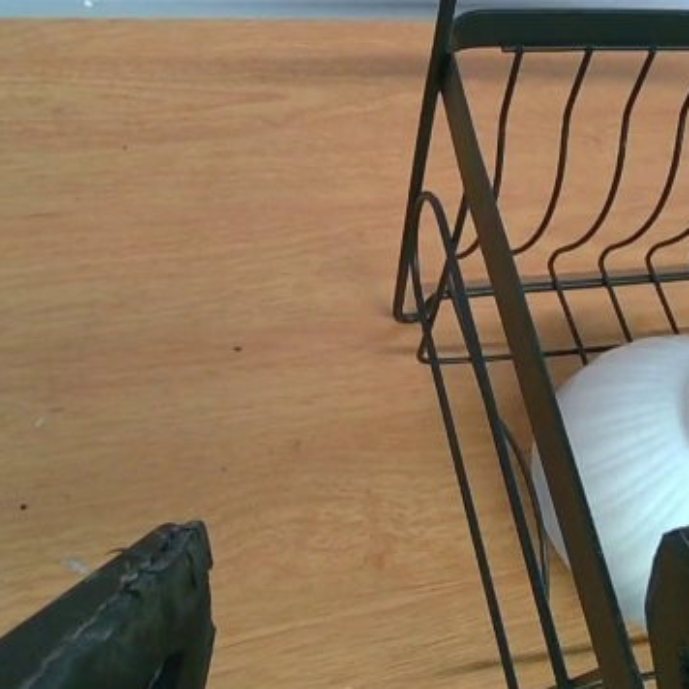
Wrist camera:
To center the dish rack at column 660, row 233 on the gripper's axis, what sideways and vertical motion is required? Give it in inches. Right 4.9 inches, down 3.1 inches
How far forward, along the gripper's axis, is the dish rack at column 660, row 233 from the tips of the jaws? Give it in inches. 12.9 inches
